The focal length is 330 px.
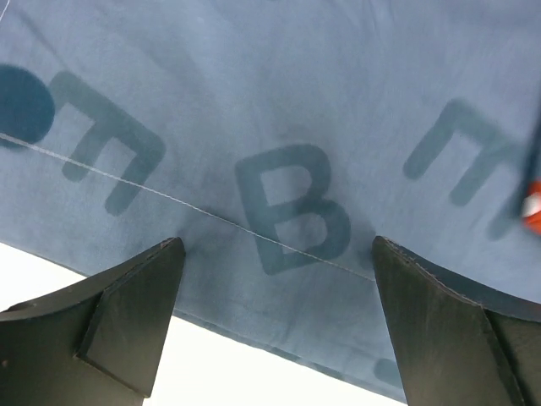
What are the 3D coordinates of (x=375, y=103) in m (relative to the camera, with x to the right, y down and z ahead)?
(0.043, -0.043, 0.140)

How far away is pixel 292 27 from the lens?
137 millimetres

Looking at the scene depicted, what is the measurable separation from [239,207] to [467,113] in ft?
0.35

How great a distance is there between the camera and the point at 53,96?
140mm

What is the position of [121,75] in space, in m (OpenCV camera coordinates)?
(-0.065, -0.055, 0.139)

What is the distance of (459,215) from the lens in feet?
0.48

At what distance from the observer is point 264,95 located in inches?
5.50

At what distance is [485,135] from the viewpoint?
0.463ft

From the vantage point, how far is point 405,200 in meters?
0.14

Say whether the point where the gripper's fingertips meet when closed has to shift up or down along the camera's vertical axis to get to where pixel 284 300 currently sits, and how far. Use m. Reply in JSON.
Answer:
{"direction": "down", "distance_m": 0.024}

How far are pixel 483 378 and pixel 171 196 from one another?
123 mm

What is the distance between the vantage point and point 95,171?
5.62 inches

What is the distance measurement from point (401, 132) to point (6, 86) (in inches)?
6.72

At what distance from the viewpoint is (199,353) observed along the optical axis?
150mm

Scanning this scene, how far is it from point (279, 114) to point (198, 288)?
0.277ft

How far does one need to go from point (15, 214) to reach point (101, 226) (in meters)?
0.04

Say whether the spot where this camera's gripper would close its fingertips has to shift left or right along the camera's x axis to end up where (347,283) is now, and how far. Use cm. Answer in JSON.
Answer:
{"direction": "right", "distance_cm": 3.1}

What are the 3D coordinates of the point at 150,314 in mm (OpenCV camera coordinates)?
(-43, 38, 113)

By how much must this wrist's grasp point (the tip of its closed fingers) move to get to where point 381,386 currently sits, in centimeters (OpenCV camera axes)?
(4.8, 6.5, 0.1)

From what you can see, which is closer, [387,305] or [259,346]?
[387,305]

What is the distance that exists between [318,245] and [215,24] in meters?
0.10

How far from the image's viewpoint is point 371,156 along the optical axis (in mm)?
143

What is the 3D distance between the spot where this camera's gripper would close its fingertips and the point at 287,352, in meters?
0.05
